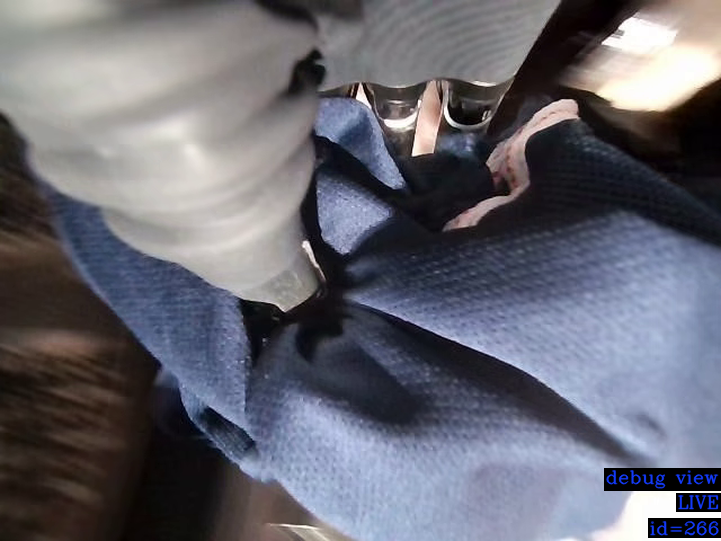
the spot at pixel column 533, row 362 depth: 6.8 centimeters
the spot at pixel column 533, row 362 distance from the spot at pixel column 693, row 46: 23.3 centimeters
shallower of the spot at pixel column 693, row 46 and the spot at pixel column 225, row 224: The spot at pixel column 225, row 224
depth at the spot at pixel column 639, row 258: 7.0 centimeters
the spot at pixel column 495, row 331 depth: 6.7 centimeters
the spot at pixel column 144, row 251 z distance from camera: 7.2 centimeters
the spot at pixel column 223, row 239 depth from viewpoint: 6.7 centimeters
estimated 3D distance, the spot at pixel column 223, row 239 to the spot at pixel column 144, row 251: 1.9 centimeters
